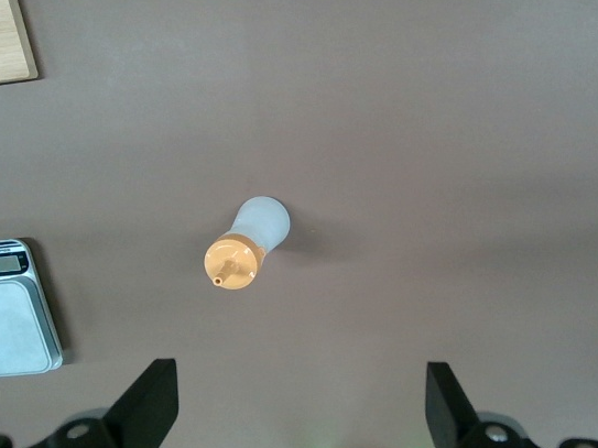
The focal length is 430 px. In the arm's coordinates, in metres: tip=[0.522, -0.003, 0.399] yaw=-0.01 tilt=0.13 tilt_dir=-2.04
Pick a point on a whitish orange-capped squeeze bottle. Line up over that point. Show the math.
Whitish orange-capped squeeze bottle: pixel (246, 243)
Going straight down, the gripper lands at: (340, 189)
Offset right in the image: about -0.086 m
Offset up in the image: about -0.025 m
Image right, in the arm's axes = (cos(yaw), sin(yaw)) = (cos(-0.01), sin(-0.01)) = (1.000, -0.010)
Image up, in the arm's axes = (-sin(yaw), cos(yaw)) = (0.010, 1.000)
Move = offset right * image right + offset up * image up = -0.086 * (1.000, -0.010) + (-0.025) * (0.010, 1.000) = (-0.086, -0.024) m
New position = tip + move = (0.522, -0.003) + (-0.086, -0.024) = (0.436, -0.027) m
Length of the move = sqrt((-0.086)^2 + (-0.024)^2) = 0.089 m
Lined up before the move (within 0.02 m)? 0.089 >= 0.02, so no
